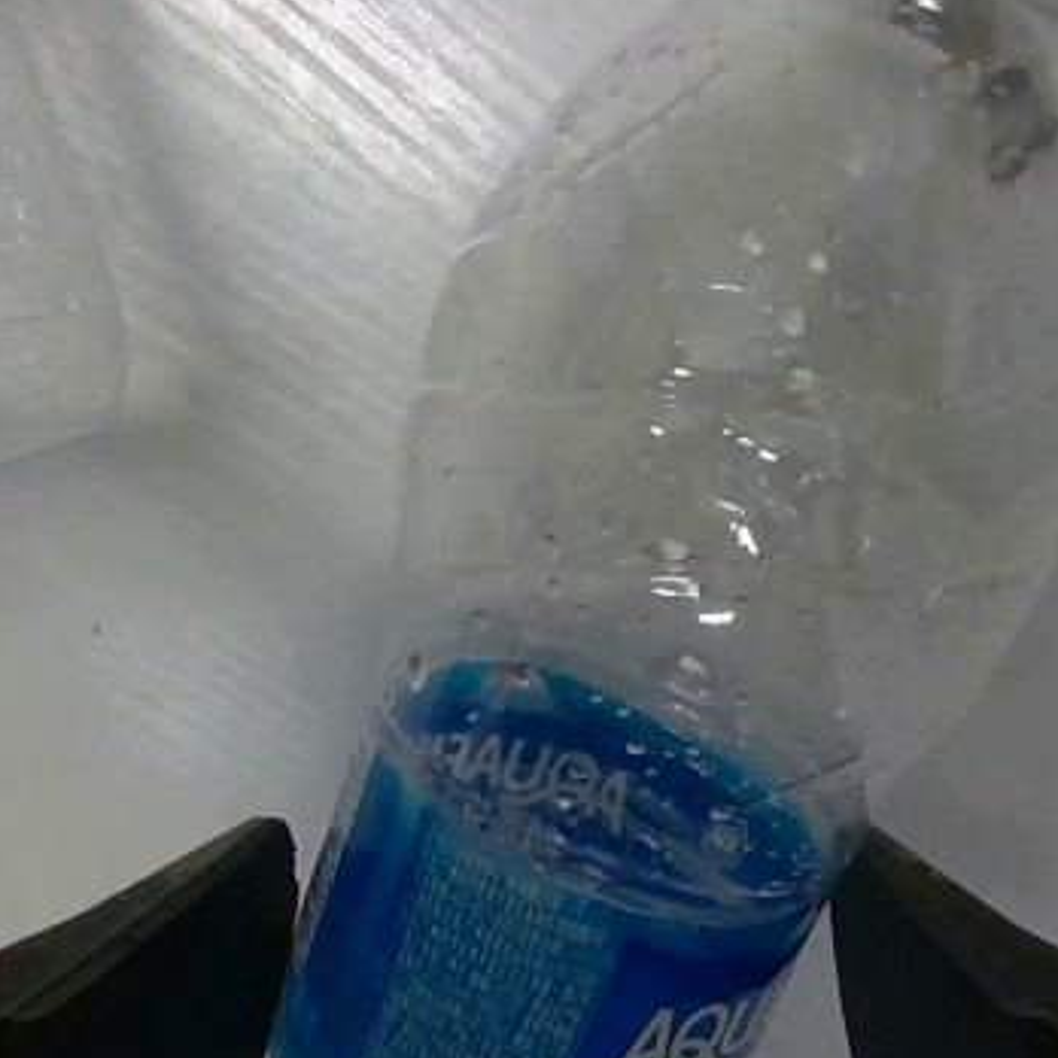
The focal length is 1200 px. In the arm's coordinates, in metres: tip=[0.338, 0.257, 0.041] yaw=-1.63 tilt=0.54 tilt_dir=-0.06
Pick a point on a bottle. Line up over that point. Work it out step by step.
Bottle: at (749, 424)
Where the gripper would land: (557, 850)
Error right in the picture: about 0.023 m
Error up in the picture: about 0.051 m
Picture right, in the arm's axes = (cos(yaw), sin(yaw)) = (cos(-1.63), sin(-1.63)) = (-0.059, -0.998)
Picture up, in the arm's axes = (-sin(yaw), cos(yaw)) = (0.998, -0.059)
Move = error right * picture right + error up * picture up = 0.023 * (-0.059, -0.998) + 0.051 * (0.998, -0.059) = (0.050, -0.026) m
New position = tip + move = (0.338, 0.257) + (0.050, -0.026) = (0.388, 0.231) m
Length of the move = sqrt(0.050^2 + (-0.026)^2) = 0.056 m
Lined up already (within 0.02 m)? 0.056 >= 0.02, so no
